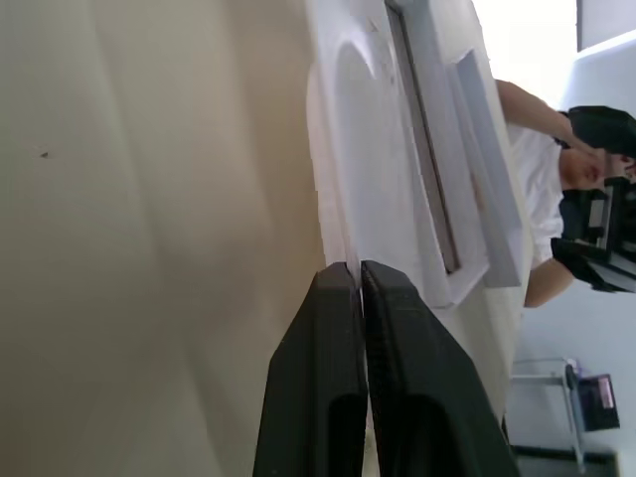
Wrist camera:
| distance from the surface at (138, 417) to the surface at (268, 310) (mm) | 44 |
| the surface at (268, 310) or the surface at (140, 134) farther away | surface at (268, 310) |
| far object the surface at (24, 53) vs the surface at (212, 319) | surface at (212, 319) |
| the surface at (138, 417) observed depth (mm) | 79 |
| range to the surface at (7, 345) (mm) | 65 |
